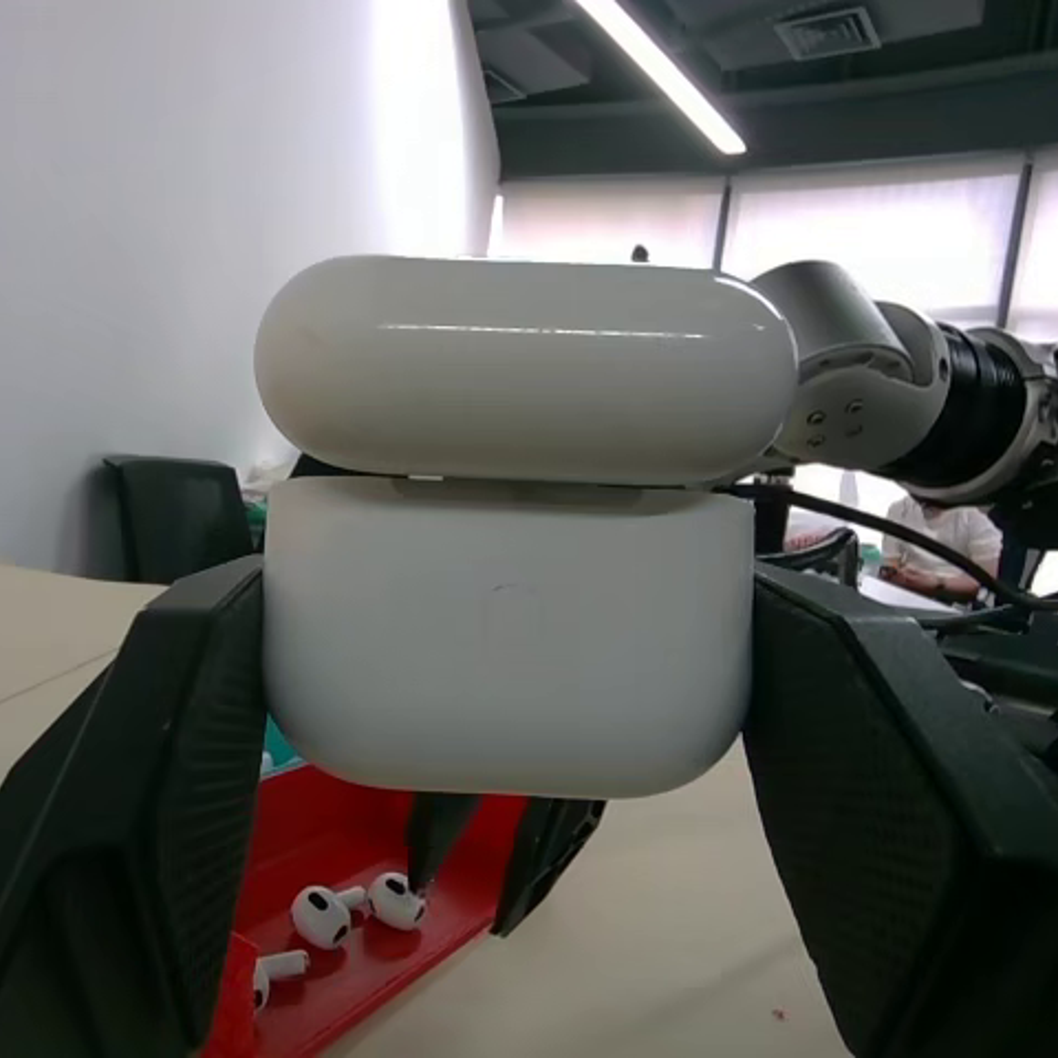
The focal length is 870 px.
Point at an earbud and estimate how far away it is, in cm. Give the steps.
Pixel: (318, 909)
Opposite edges: (292, 918), (349, 918)
Apparent size = 349 - 292 = 57 px
True size ≈ 1.9 cm
Depth = focal length · true size / apparent size = 870 · 1.9 / 57 = 29.0 cm
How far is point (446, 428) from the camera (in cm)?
8.0
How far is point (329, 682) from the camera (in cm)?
8.5
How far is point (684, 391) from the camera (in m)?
0.077
